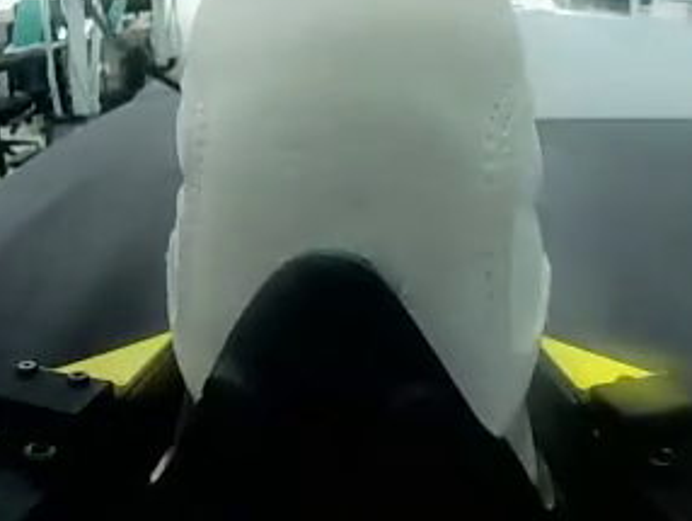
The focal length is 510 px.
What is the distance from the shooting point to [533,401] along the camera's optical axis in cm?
9.6

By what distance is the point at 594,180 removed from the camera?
0.285 m

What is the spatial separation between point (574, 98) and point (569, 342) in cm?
34.2

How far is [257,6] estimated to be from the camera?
75 mm

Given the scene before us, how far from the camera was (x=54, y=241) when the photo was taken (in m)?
0.227

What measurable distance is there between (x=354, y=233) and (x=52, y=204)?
0.264 m

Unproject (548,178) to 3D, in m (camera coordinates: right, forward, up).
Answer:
(0.123, 0.291, 0.047)

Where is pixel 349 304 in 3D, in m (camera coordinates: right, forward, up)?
(0.000, 0.074, -0.006)

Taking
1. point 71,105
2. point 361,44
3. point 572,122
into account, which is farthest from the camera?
point 71,105

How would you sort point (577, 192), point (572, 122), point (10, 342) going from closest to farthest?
point (10, 342) → point (577, 192) → point (572, 122)

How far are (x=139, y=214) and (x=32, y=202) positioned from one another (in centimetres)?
8.5

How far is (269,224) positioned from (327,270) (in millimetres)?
12

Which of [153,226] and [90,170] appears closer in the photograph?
[153,226]

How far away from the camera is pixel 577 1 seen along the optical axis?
13.851ft

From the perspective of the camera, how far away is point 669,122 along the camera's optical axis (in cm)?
41.8

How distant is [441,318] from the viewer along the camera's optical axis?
0.080 meters

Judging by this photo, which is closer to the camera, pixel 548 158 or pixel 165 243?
pixel 165 243

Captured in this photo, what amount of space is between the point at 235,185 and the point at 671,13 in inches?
160.50

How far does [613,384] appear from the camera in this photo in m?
0.082

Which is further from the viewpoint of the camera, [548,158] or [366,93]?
[548,158]

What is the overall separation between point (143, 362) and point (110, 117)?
467 millimetres

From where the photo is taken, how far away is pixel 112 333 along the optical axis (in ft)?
0.542

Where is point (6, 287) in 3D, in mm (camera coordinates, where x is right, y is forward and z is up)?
(-146, 187, -19)
